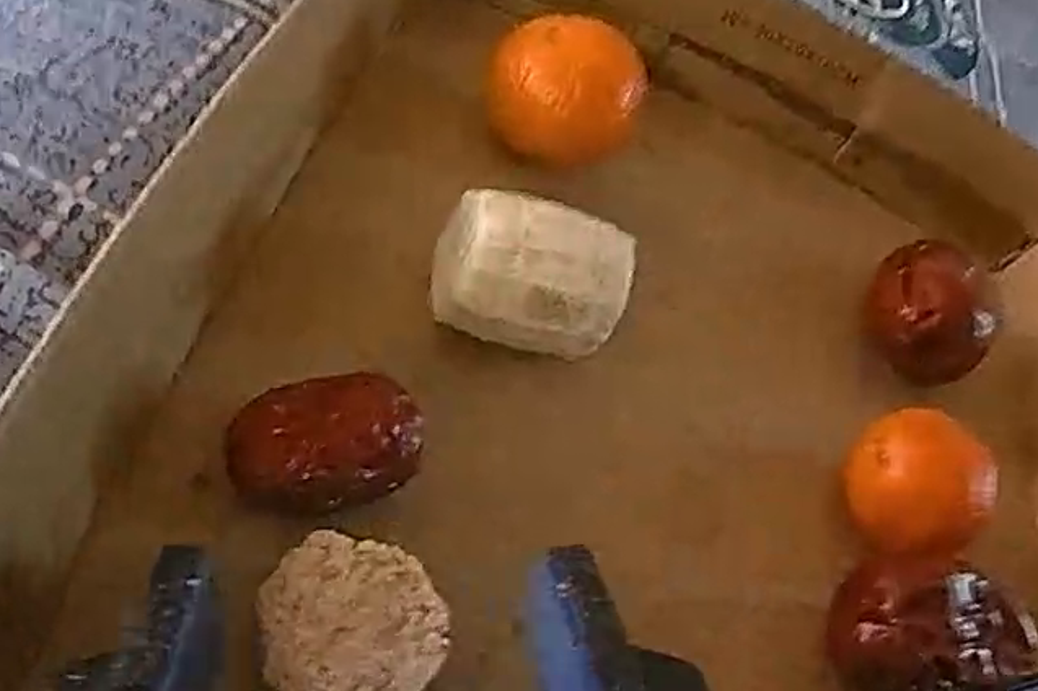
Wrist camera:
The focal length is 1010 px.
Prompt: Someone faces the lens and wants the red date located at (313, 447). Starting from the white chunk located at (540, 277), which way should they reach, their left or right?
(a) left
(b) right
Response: b

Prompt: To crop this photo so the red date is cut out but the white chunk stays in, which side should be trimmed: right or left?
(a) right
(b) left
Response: b

